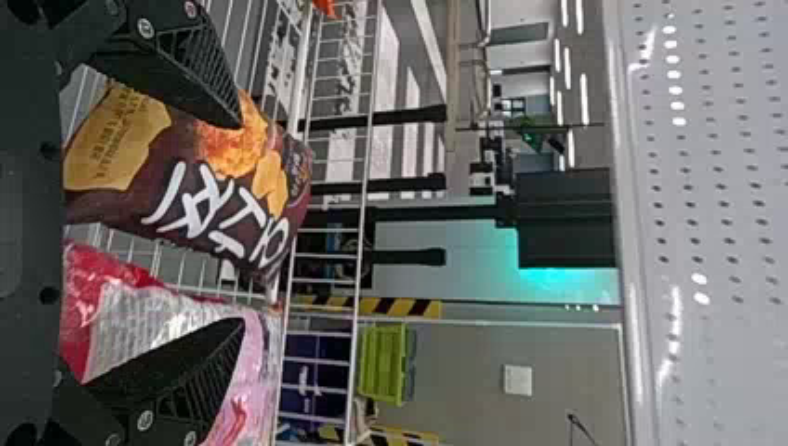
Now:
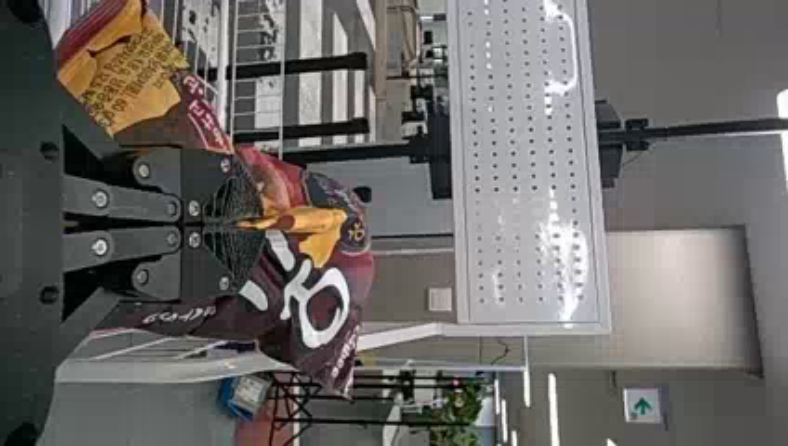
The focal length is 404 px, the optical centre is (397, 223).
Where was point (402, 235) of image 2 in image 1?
[477, 302]
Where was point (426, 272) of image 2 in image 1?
[505, 346]
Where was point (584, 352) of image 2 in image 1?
out of view
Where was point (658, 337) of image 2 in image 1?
out of view
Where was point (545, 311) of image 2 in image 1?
out of view
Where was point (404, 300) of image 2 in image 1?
[473, 375]
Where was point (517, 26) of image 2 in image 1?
[719, 62]
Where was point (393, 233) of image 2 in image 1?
[466, 299]
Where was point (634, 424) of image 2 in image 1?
out of view
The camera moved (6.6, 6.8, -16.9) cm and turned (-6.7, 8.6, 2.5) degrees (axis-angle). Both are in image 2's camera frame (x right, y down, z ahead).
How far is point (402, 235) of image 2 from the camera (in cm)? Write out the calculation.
Match in image 1: (477, 302)
Lens distortion: small
With the camera's turn undone = (477, 302) rotated by (6.7, -8.6, -2.5) degrees = (417, 251)
Parallax in y = 251 − 235 = 16 px
Pixels from centre = 251 − 223 = 28 px
Depth = (focal length × move down − pixels from centre × move ahead) ÷ parallax = (404 × 6.8 − 28 × (-16.9)) ÷ 16 = (2747.2 − (-473.2)) ÷ 16 = 3220.4 ÷ 16 = 201.3 cm
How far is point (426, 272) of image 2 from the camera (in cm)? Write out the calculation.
Match in image 1: (505, 346)
Lens distortion: small
With the camera's turn undone = (505, 346) rotated by (6.7, -8.6, -2.5) degrees = (444, 290)
Parallax in x = 444 − 426 = 18 px
Pixels from centre = 444 − 397 = 47 px
Depth = (focal length × move right − pixels from centre × move ahead) ÷ parallax = (404 × 6.6 − 47 × (-16.9)) ÷ 18 = (2666.4 − (-794.3)) ÷ 18 = 3460.7 ÷ 18 = 192.3 cm
